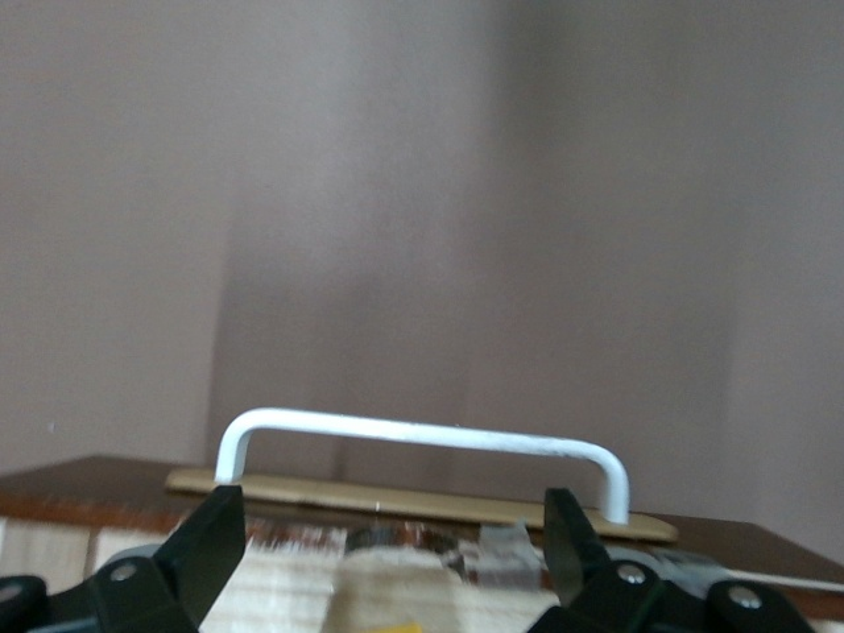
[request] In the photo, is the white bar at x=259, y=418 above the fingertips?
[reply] Yes.
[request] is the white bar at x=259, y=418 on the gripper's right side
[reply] No.
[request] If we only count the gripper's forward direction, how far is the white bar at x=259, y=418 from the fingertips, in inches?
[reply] 2.6
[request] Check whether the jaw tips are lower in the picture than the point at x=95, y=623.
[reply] No.
